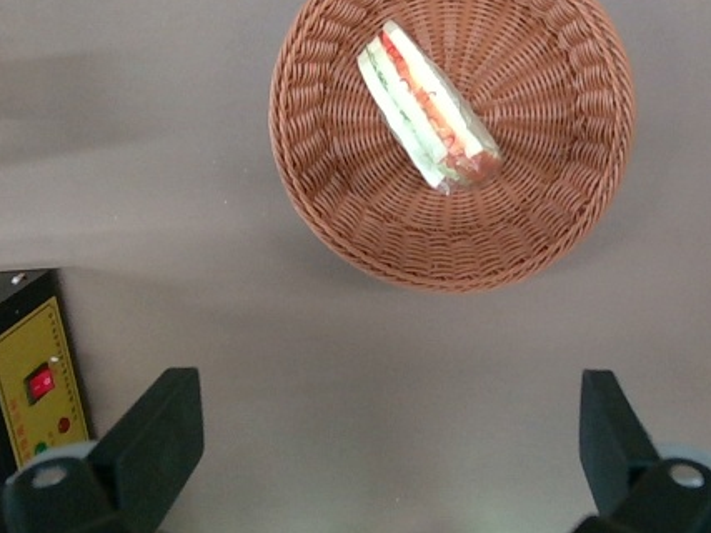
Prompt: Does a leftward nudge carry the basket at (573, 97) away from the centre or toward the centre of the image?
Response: toward the centre

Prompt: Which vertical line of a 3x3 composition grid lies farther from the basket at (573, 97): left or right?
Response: left

